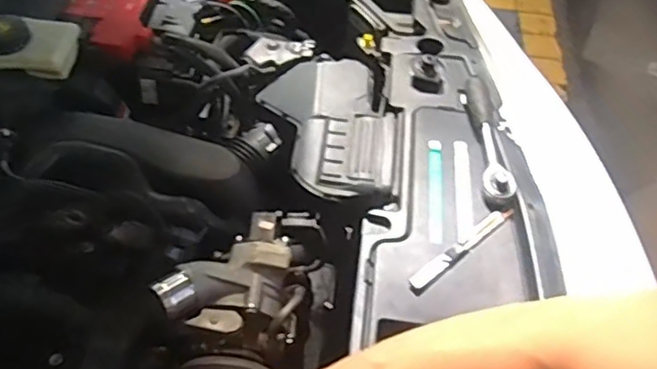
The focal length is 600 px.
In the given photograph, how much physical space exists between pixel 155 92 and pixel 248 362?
368 mm

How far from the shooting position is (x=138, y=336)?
626 mm

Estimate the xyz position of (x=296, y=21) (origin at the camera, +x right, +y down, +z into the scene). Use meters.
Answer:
(-0.054, -0.276, 0.999)

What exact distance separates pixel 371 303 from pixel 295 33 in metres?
0.563

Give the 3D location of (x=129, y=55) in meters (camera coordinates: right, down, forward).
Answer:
(-0.254, -0.165, 0.751)

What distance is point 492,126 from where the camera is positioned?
72.0 cm

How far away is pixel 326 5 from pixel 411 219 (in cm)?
47.2

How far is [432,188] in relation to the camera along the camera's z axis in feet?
2.200

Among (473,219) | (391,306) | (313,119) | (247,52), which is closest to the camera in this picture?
(391,306)

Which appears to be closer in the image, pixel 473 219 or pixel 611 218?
pixel 473 219

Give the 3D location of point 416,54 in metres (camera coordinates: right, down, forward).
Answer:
(0.118, -0.175, 0.804)

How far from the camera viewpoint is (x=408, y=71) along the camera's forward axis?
0.784 m

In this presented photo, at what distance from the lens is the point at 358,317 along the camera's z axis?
1.908 ft

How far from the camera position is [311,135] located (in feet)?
2.408

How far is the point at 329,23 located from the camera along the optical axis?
98.8cm

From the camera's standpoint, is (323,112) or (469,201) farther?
(323,112)

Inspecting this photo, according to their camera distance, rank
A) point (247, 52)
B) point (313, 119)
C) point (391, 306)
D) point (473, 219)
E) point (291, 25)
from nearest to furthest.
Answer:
point (391, 306), point (473, 219), point (313, 119), point (247, 52), point (291, 25)

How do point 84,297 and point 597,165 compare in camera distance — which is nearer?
point 84,297

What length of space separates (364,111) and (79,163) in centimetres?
34.6

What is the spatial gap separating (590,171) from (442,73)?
0.235 m

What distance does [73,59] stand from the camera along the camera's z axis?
0.668 meters

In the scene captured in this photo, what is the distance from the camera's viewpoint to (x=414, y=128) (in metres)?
0.730

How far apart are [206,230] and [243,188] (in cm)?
6.6
